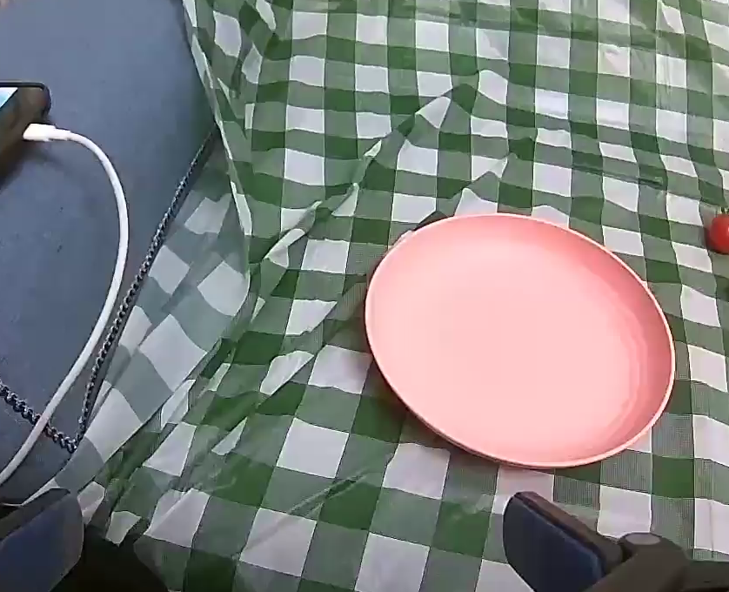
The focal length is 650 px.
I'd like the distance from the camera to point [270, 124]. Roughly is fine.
Roughly 21 inches

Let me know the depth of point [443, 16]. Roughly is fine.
Roughly 24 inches

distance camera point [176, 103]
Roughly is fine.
Roughly 16 inches

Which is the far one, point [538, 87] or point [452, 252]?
Point [538, 87]

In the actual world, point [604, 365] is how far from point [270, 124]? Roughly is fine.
Roughly 13 inches

